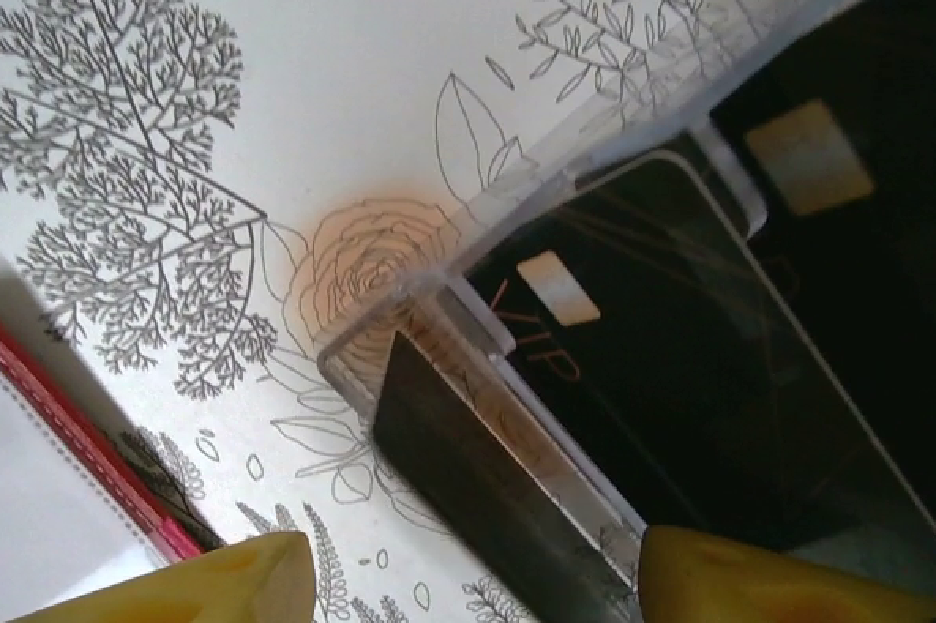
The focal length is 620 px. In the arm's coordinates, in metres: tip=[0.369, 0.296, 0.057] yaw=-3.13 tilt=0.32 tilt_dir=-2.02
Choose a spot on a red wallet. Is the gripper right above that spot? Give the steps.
Red wallet: pixel (40, 481)
Where the gripper would land: (447, 458)
Offset right in the image ~ -0.078 m
Offset up in the image ~ 0.003 m
Image right, in the arm's axes = (cos(yaw), sin(yaw)) = (cos(-3.13), sin(-3.13)) = (-1.000, -0.012)
Image up, in the arm's axes = (-sin(yaw), cos(yaw)) = (0.012, -1.000)
Move = offset right * image right + offset up * image up = -0.078 * (-1.000, -0.012) + 0.003 * (0.012, -1.000) = (0.078, -0.002) m
Target = tip + move = (0.369, 0.296) + (0.078, -0.002) = (0.447, 0.294) m
Distance to move = sqrt(0.078**2 + (-0.002)**2) = 0.078 m
Lined up (within 0.02 m)? 0.078 >= 0.02, so no
